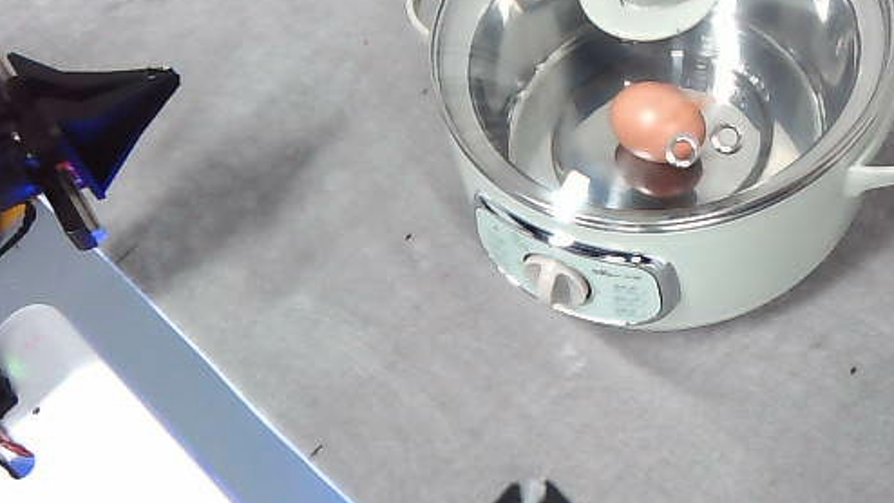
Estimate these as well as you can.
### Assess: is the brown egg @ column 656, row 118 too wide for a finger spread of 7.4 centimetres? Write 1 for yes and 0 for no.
0

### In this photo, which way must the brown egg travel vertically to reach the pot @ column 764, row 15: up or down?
up

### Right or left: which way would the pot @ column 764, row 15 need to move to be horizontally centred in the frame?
left

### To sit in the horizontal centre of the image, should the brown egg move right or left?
left

